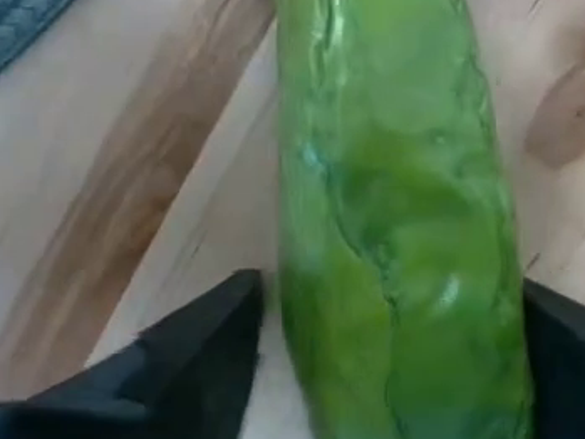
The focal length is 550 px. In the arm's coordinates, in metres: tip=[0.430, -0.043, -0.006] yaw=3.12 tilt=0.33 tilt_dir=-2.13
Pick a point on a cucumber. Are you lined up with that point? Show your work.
Cucumber: at (399, 272)
Spot straight below the gripper: (389, 299)
Error right in the image ~ -0.007 m
Error up in the image ~ 0.012 m
Image right, in the arm's axes = (cos(yaw), sin(yaw)) = (cos(3.12), sin(3.12)) = (-1.000, 0.022)
Image up, in the arm's axes = (-sin(yaw), cos(yaw)) = (-0.022, -1.000)
Move = error right * image right + error up * image up = -0.007 * (-1.000, 0.022) + 0.012 * (-0.022, -1.000) = (0.007, -0.012) m
Goal = tip + move = (0.430, -0.043) + (0.007, -0.012) = (0.437, -0.055) m
Distance to move = sqrt(0.007**2 + (-0.012)**2) = 0.014 m
Lined up (within 0.02 m)? 0.014 < 0.02, so yes
